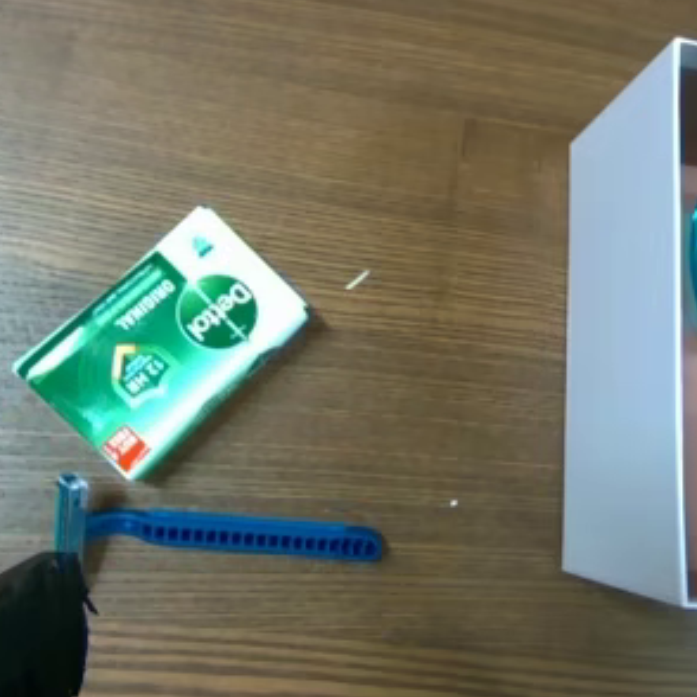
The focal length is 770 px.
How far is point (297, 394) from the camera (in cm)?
30.1
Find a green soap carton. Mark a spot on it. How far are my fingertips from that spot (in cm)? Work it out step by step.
Where the fingertips would meet: pixel (449, 592), depth ≈ 9.5 cm
Green soap carton: pixel (155, 354), depth ≈ 26.5 cm
Ahead = object depth − fingertip depth = 26.5 − 9.5 = 17.0 cm
Right of the fingertips ≈ -10.3 cm
Down from the fingertips ≈ -2.2 cm
Distance = √(ahead² + right² + down²) = √(17.0² + (-10.3)² + (-2.2)²) = 20.0 cm
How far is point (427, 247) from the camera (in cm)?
32.8
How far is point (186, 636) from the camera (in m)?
0.28
